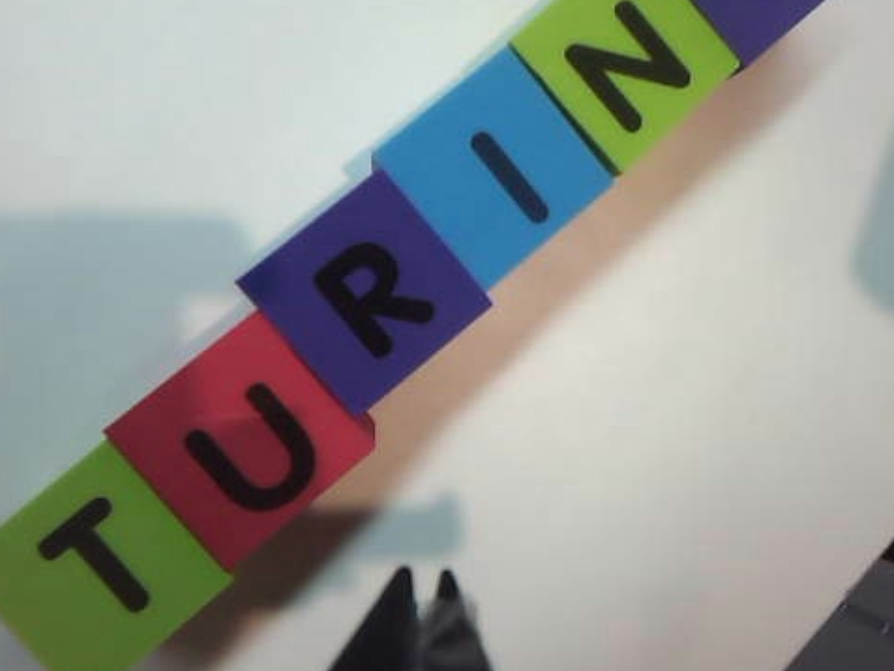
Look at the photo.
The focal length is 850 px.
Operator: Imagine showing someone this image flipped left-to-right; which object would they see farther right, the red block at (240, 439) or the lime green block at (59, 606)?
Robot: The lime green block
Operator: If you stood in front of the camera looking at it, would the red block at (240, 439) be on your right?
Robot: Yes
